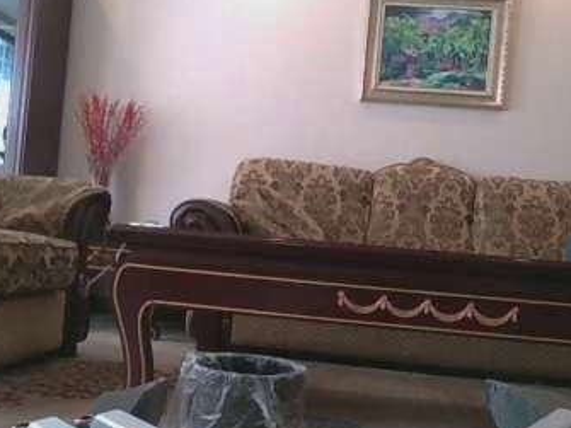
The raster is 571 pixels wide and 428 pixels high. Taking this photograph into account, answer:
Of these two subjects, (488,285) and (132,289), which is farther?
(132,289)

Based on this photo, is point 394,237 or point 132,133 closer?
point 394,237

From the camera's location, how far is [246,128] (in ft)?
12.862

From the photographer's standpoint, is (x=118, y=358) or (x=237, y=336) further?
(x=237, y=336)

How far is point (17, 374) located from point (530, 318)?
1.573 metres

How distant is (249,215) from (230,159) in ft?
3.107

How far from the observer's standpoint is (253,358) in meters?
1.361

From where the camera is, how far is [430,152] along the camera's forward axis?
3.764 metres

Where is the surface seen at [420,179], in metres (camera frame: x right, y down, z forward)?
(0.704, -0.176, 3.500)

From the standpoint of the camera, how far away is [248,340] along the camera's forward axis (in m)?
2.886

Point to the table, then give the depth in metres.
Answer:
[440,302], 1.682 metres

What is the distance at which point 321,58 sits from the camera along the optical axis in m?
3.883

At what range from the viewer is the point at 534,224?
10.893 ft

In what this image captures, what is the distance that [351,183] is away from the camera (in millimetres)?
3527

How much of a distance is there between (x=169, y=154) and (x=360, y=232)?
1.290 metres

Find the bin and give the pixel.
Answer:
[234,398]

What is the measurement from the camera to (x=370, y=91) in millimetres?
3823

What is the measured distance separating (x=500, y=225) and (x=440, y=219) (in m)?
0.297

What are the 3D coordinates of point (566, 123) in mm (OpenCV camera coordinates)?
(1546, -496, 3661)
